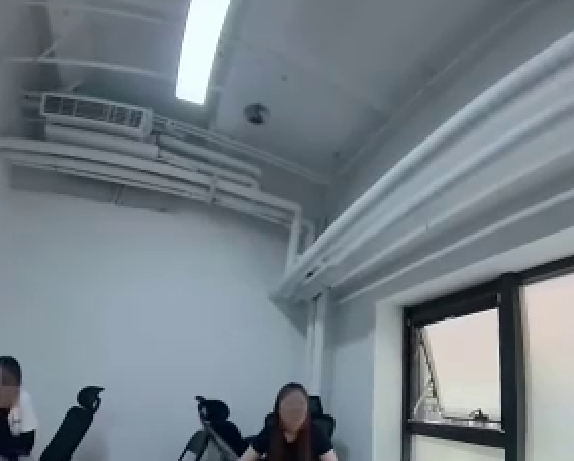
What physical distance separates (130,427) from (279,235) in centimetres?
219.5

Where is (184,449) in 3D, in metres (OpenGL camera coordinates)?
(-0.924, -1.597, -2.078)

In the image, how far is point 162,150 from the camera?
280.7 centimetres

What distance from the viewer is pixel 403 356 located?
1.984m

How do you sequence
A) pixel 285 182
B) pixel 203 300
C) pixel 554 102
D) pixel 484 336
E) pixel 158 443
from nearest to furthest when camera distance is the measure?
pixel 554 102, pixel 484 336, pixel 158 443, pixel 203 300, pixel 285 182

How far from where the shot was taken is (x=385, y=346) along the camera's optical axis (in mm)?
1983

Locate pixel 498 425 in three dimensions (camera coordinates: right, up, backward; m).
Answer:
(1.083, -1.006, -1.122)

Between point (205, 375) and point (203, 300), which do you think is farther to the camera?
point (203, 300)

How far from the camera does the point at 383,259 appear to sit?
83.42 inches

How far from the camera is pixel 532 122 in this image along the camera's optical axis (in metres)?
0.871

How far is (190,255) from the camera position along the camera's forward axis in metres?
2.940

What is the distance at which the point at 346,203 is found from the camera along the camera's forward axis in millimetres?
2863

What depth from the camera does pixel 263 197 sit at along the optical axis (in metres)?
2.956

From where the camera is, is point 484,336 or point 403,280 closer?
point 484,336

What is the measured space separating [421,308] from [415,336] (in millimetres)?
231

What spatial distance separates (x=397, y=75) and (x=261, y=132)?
127.4cm

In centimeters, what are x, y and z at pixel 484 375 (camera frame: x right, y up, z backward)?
(114.7, -82.5, -141.3)

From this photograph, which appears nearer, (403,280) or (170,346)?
(403,280)

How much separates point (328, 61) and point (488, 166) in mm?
1603

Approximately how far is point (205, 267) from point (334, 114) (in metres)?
1.718

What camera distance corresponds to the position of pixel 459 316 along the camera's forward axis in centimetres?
161.5

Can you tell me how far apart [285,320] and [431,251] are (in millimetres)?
1691

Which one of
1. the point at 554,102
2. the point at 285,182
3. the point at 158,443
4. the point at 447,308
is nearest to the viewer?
the point at 554,102
